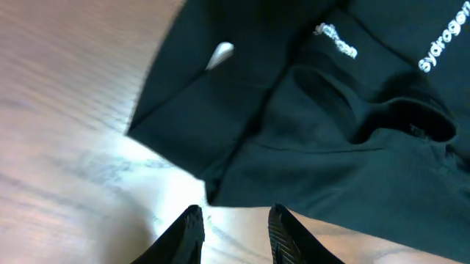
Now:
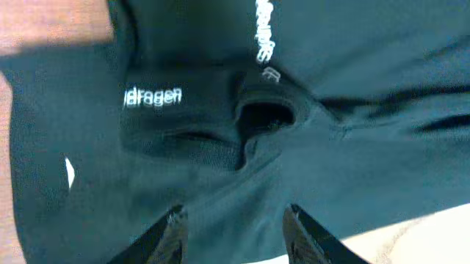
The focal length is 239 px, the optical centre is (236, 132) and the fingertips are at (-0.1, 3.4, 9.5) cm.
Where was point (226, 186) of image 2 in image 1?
[330, 148]
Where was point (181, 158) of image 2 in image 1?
[318, 105]
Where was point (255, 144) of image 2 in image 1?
[378, 132]
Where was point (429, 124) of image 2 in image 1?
out of view
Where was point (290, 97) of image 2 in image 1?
[451, 117]
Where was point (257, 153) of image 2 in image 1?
[373, 139]
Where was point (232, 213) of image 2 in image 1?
[319, 169]
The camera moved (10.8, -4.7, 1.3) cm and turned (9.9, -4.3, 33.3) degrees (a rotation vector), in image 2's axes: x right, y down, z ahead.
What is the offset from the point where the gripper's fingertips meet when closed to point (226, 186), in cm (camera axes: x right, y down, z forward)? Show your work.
Same point in image 1: (330, 148)
Lens distortion: small
Without the rotation = (330, 148) rotated by (-9.9, 4.3, -33.3) degrees = (356, 127)
Shift in x = 356 − 226 = 130 px
Pixels from centre = 356 − 236 = 120 px
Depth = (focal length × move right − pixels from centre × move ahead) / shift = (239 × 10.8 − 120 × 1.3) / 130 = (2581.2 − 156) / 130 = 2425.2 / 130 = 18.7 cm
Right of the camera = (x − centre x) × depth / focal length = (226 − 236) × 18.7 / 239 = -0.8 cm
Down from the camera = (y − centre y) × depth / focal length = (186 − 132) × 18.7 / 239 = 4.2 cm
Offset = (right, down, depth) − fingertips = (-0.8, 4.2, 18.7) − (-0.1, 3.4, 9.5) = (-0.7, 0.8, 9.2) cm
Would closing now pinch that exact spot? no
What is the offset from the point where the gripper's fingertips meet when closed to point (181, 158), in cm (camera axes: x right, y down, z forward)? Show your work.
Same point in image 1: (318, 105)
Lens distortion: small
Without the rotation = (318, 105) rotated by (-9.9, 4.3, -33.3) degrees = (319, 98)
Shift in x = 319 − 181 = 138 px
Pixels from centre = 319 − 236 = 83 px
Depth = (focal length × move right − pixels from centre × move ahead) / shift = (239 × 10.8 − 83 × 1.3) / 138 = (2581.2 − 107.9) / 138 = 2473.3 / 138 = 17.9 cm
Right of the camera = (x − centre x) × depth / focal length = (181 − 236) × 17.9 / 239 = -4.1 cm
Down from the camera = (y − centre y) × depth / focal length = (158 − 132) × 17.9 / 239 = 1.9 cm
Offset = (right, down, depth) − fingertips = (-4.1, 1.9, 17.9) − (-0.1, 3.4, 9.5) = (-4.0, -1.5, 8.4) cm
Would closing now pinch that exact spot? no
